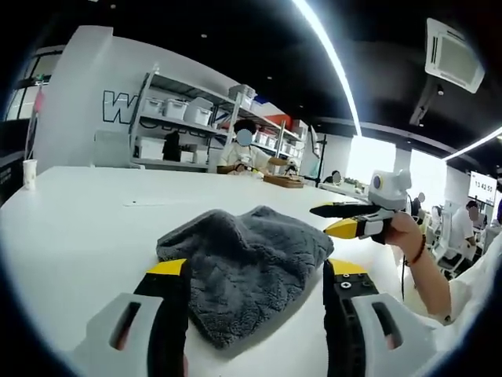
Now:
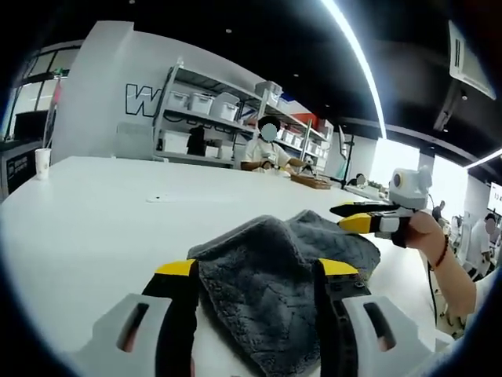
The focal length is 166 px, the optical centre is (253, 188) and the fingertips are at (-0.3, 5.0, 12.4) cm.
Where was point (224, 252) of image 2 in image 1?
[182, 239]
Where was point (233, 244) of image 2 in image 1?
[189, 233]
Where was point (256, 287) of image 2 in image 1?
[207, 265]
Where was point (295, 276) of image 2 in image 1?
[241, 258]
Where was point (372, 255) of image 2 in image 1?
[321, 243]
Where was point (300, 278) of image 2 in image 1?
[245, 260]
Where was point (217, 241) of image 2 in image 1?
[177, 231]
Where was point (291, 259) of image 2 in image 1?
[235, 244]
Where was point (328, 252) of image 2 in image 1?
[274, 240]
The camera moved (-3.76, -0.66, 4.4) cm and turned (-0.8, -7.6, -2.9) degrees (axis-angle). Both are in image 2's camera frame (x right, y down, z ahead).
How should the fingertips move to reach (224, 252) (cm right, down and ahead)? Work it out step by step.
In image 1: (182, 239)
Lens distortion: small
Corrected for the turn = (182, 239) rotated by (0.8, 7.6, 2.9) degrees = (205, 231)
Shift in y = 231 - 252 = -21 px
Pixels from centre = 231 - 188 = 43 px
Depth = (focal length * move down - pixels from centre * move ahead) / shift = (166 * (-0.66) - 43 * 4.4) / (-21) = (-109.56 - 189.2) / (-21) = -298.76 / (-21) = 14.2 cm
Right of the camera ~ -2.6 cm
Down from the camera ~ 5.9 cm
Offset = (right, down, depth) - fingertips = (-2.6, 5.9, 14.2) - (-0.3, 5.0, 12.4) = (-2.3, 0.9, 1.8) cm
Between the fingers? no
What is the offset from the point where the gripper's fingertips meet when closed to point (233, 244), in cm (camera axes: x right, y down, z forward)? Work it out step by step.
In image 1: (189, 233)
Lens distortion: too large to triangulate
Estimated depth ~ 15.6 cm
Right of the camera ~ -2.0 cm
Down from the camera ~ 5.5 cm
Offset = (right, down, depth) - fingertips = (-2.0, 5.5, 15.6) - (-0.3, 5.0, 12.4) = (-1.7, 0.5, 3.2) cm
Between the fingers? no
